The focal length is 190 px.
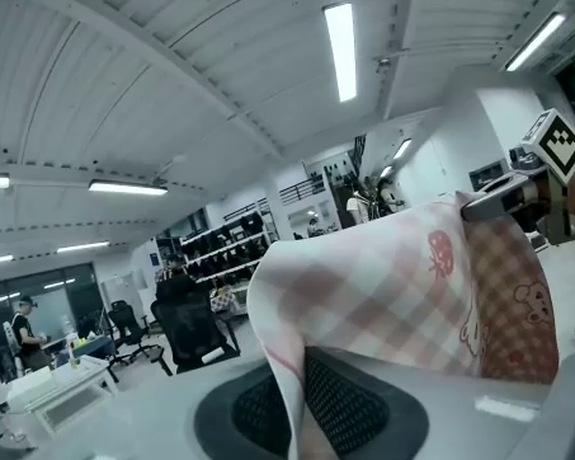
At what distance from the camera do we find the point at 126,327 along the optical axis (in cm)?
257.5

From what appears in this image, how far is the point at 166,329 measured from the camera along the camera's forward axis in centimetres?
125.8

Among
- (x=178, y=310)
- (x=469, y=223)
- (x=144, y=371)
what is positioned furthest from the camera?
(x=144, y=371)

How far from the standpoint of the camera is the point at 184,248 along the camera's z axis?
3.639 m

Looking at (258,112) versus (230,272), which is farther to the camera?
(230,272)

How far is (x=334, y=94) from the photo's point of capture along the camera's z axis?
2361 mm

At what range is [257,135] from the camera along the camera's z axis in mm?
2557

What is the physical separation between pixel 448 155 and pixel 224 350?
4867 millimetres

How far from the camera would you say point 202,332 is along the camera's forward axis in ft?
4.529

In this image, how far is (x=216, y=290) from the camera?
10.706ft

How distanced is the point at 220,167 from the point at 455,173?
4556mm

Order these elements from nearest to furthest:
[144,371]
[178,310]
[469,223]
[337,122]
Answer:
[469,223]
[178,310]
[144,371]
[337,122]

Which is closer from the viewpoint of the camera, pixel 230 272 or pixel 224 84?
pixel 224 84

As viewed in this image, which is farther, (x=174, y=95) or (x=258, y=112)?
(x=258, y=112)

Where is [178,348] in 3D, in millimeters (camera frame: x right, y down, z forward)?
(-890, 917, 1245)

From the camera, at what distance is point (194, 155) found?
2.743 m

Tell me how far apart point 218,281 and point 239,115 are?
279.7 cm

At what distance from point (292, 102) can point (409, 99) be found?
1.993 meters

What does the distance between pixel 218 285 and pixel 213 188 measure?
200.5cm

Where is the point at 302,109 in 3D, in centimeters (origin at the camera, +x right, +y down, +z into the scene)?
(19.9, -172.9, 257.0)

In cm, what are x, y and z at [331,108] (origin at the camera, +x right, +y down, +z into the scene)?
(64.3, -185.4, 266.9)

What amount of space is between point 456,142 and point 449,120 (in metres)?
0.448

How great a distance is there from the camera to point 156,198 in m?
3.396
